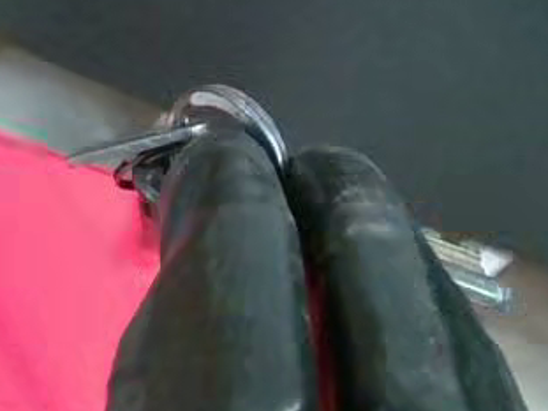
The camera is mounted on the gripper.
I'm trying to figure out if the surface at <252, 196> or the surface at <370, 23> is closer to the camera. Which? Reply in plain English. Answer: The surface at <252, 196> is closest.
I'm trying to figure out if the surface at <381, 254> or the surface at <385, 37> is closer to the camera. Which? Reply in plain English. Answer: The surface at <381, 254> is closest.
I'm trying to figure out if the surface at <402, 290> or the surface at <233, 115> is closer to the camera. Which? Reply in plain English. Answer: The surface at <402, 290> is closest.
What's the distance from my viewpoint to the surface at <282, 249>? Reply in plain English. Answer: That's 6.5 centimetres.
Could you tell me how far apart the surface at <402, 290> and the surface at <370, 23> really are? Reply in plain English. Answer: 54.4 centimetres
